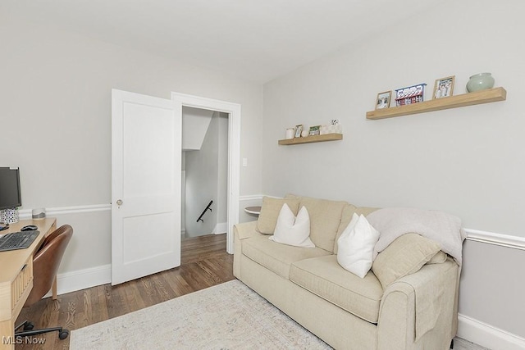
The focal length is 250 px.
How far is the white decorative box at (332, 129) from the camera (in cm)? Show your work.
Edges: (320, 129), (342, 128)
Physical size ≈ 24.9 cm
Size in pixels = sqrt((342 - 320)^2 + (129 - 128)^2) = 22 px
Distance from the camera = focal length * physical size / size in pixels = 250 * 24.9 / 22 = 283.0 cm
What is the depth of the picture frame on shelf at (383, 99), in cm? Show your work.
Edges: (383, 91), (383, 108)
Physical size ≈ 16.4 cm
Size in pixels = 108 - 91 = 17 px
Distance from the camera = focal length * physical size / size in pixels = 250 * 16.4 / 17 = 241.2 cm
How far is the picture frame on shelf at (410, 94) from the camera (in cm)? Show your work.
Edges: (394, 98), (424, 92)
Physical size ≈ 26.0 cm
Size in pixels = sqrt((424 - 394)^2 + (98 - 92)^2) = 31 px
Distance from the camera = focal length * physical size / size in pixels = 250 * 26.0 / 31 = 209.7 cm
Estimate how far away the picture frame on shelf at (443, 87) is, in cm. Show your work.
Edges: (443, 77), (443, 97)
Physical size ≈ 16.0 cm
Size in pixels = 97 - 77 = 20 px
Distance from the camera = focal length * physical size / size in pixels = 250 * 16.0 / 20 = 200.0 cm
